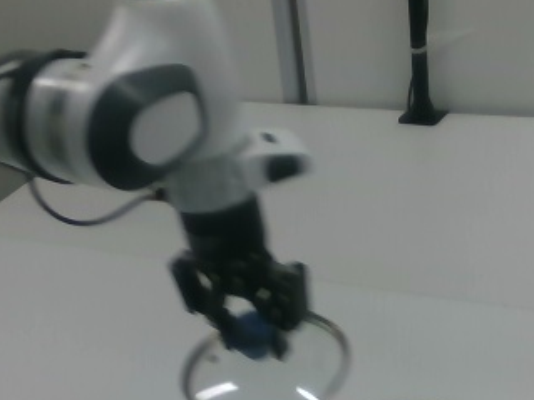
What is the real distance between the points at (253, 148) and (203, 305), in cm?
19.0
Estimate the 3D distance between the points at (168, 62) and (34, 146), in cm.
12.2
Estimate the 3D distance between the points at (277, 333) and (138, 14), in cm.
32.3
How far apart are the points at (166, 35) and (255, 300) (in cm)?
25.9
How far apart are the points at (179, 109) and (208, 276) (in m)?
0.206
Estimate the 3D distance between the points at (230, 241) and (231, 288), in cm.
7.0
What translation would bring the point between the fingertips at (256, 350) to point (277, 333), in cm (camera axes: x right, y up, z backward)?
2.0, 1.7, 3.8
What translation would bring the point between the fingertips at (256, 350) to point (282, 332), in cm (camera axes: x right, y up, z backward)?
2.4, 1.8, 4.3
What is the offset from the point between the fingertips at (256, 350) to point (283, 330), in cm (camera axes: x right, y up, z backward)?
2.6, 2.0, 4.2
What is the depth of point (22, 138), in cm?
78.8
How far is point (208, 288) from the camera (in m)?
0.950
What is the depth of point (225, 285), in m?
0.945
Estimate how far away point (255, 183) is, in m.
0.863
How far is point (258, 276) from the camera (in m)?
0.916
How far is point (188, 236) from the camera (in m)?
0.898
